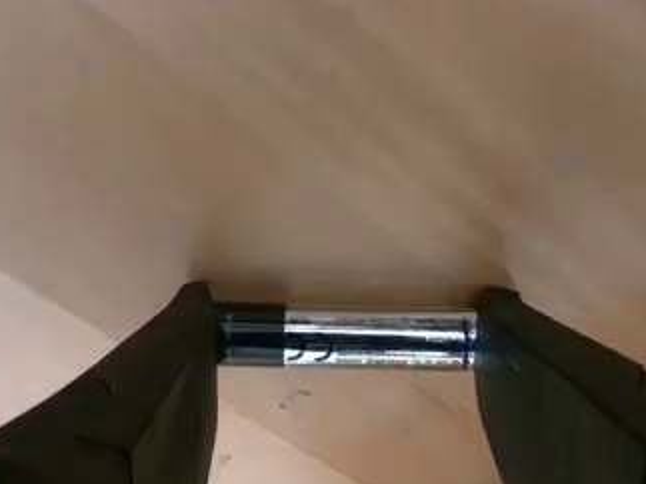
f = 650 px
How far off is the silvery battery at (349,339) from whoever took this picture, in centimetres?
approximately 10.1 centimetres

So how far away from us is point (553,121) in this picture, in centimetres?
approximately 8.7 centimetres

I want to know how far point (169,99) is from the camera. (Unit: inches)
approximately 3.3 inches

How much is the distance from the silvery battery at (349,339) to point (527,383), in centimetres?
approximately 2.8 centimetres

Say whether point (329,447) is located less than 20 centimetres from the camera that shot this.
yes

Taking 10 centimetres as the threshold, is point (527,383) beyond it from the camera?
no

